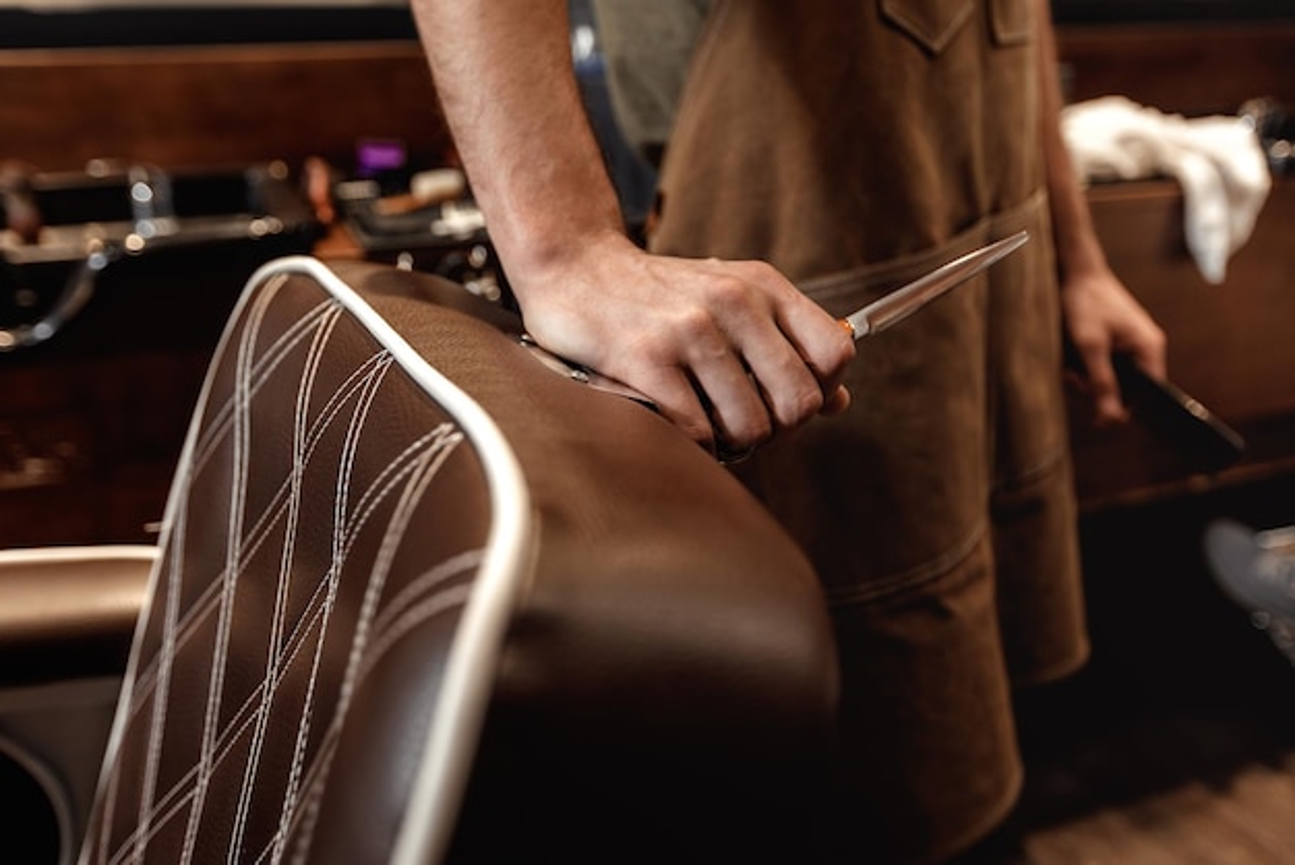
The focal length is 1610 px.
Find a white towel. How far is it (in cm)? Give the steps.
Location: (1180, 156)
Edges: (1068, 106), (1256, 214)
Apparent size = √((1256 − 1068)² + (214 − 106)²) = 217 px
True size ≈ 21.0 cm
Distance from the camera = focal length × true size / apparent size = 1610 × 21.0 / 217 = 155.8 cm
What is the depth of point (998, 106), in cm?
107.1
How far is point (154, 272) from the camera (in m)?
1.27
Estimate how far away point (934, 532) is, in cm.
104.7
